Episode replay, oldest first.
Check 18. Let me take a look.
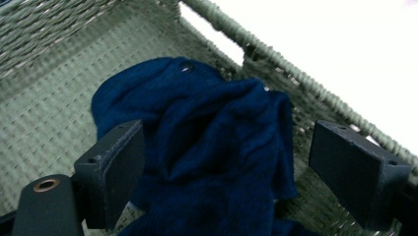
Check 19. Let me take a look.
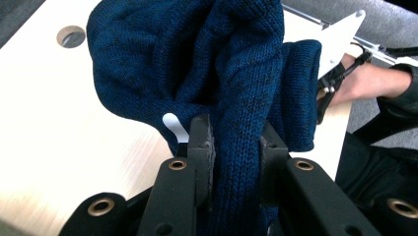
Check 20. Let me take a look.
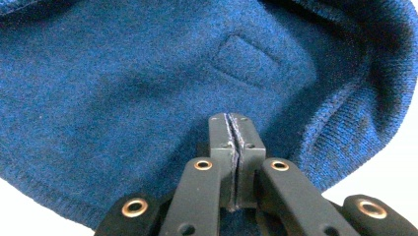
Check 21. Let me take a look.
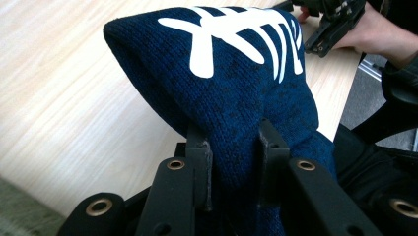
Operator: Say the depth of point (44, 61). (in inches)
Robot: 11.5
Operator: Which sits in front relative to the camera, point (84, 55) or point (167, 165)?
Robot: point (167, 165)
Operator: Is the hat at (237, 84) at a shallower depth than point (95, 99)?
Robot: Yes.
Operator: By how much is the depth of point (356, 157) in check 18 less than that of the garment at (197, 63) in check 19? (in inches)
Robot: 1.4
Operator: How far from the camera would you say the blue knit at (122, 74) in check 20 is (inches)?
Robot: 4.5
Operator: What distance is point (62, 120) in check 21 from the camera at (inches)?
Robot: 10.7
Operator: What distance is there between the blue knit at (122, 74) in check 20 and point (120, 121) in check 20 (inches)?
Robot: 1.0
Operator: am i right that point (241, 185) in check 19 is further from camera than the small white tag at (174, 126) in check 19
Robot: No.
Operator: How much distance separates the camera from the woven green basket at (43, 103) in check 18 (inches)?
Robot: 10.2
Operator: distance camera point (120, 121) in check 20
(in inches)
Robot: 4.4
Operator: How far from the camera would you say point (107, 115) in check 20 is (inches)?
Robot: 4.4
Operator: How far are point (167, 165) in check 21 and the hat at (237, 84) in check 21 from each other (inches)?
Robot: 1.7
